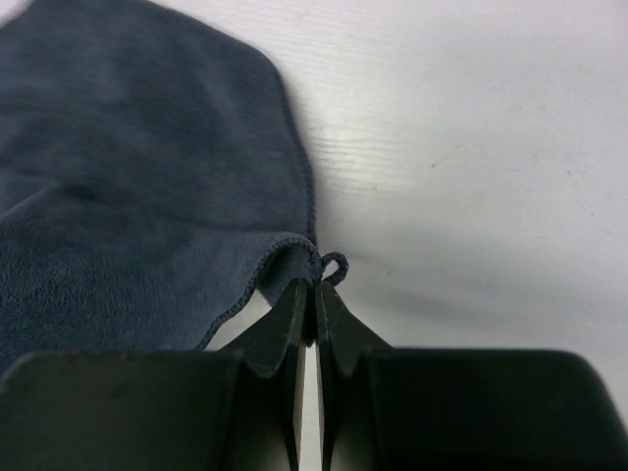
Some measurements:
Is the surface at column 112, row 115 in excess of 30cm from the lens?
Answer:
No
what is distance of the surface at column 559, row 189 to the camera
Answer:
21.7cm
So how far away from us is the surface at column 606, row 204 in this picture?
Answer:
21.4cm
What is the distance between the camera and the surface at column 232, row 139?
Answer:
21.0cm
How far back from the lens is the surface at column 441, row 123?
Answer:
22.3cm
